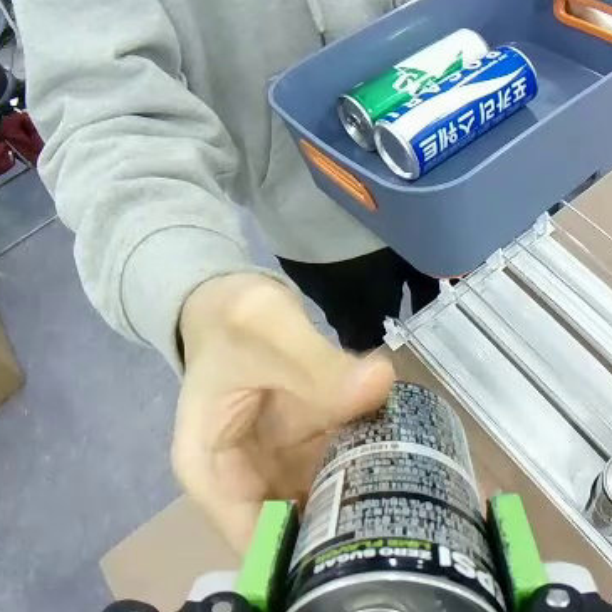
- Before I pick it up, is the blue-and-white can seen at column 456, row 108 wider than 2 centimetres? (yes/no)
- yes
- The blue-and-white can seen at column 456, row 108 to the green can seen at column 361, row 108, how far in cm? Round it.
- approx 7 centimetres
- How far away does the blue-and-white can seen at column 456, row 108 sit from the point where this was shot in cm? Round it.
- About 42 centimetres.
